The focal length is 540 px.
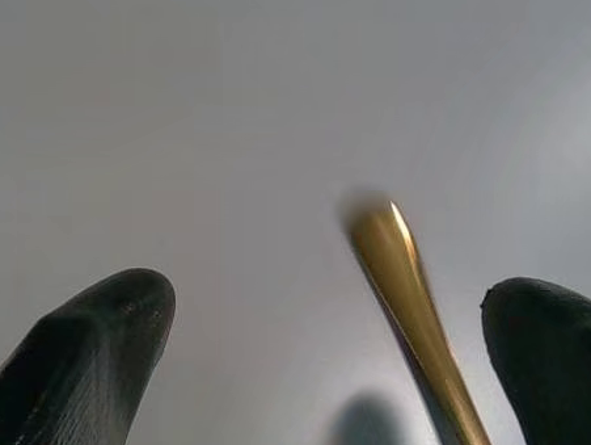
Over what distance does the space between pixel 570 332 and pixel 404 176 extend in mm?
93

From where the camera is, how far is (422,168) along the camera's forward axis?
166 millimetres

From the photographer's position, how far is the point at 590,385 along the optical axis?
72 millimetres

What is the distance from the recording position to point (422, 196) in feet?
0.53

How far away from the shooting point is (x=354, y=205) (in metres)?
0.16

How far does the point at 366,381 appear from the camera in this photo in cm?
13.1

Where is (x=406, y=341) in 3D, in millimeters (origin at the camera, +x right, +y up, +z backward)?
(29, -31, -137)

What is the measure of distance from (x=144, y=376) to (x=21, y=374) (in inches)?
1.17

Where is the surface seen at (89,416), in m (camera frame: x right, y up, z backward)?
(-0.027, -0.025, -0.067)

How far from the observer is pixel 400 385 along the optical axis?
0.13 meters

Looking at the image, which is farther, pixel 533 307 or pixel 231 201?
pixel 231 201

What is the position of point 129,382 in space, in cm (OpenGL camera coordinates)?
(-2.6, -2.5, -8.1)

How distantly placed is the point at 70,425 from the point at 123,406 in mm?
17

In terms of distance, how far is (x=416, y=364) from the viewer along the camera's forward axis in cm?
13.5

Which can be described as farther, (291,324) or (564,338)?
(291,324)

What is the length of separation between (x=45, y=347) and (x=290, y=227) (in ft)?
0.30

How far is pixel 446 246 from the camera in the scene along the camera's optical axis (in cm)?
15.1

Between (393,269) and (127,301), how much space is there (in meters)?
0.08

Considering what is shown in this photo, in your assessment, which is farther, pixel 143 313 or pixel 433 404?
pixel 433 404

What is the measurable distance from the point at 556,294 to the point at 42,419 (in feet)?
0.26

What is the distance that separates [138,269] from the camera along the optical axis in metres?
0.10
